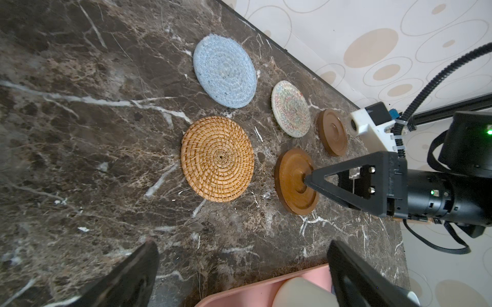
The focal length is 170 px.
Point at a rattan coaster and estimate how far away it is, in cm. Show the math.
Position in the image: (217, 156)
Opposite edges: (217, 116), (217, 201)
Span in pixels = 201 − 116 = 85 px
Actual span ≈ 10.4 cm
Depth = focal length × actual span / span in pixels = 170 × 10.4 / 85 = 20.8 cm
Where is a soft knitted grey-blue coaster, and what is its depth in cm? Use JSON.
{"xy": [223, 64], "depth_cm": 25.3}
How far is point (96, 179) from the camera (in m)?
0.154
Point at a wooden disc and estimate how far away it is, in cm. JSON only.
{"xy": [298, 197], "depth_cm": 28.7}
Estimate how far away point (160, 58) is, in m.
0.208
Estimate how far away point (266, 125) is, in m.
0.293
